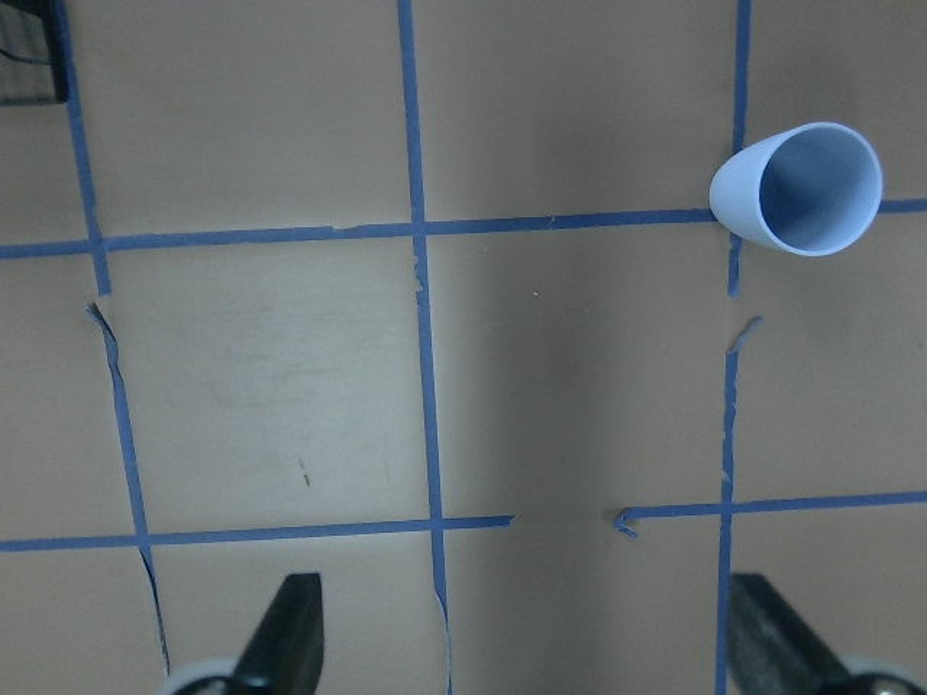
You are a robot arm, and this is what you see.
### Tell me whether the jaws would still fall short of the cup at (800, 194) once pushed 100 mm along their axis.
Yes

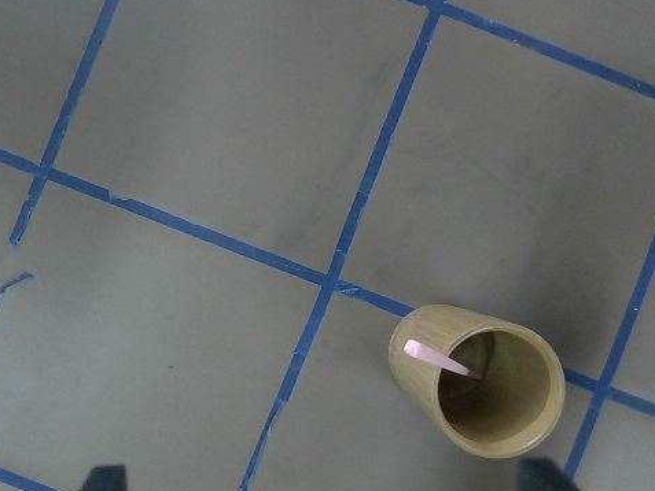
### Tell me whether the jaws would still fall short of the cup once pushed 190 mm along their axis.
Yes

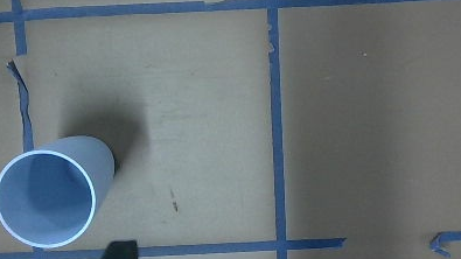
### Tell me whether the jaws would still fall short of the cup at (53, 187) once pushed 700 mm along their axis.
No

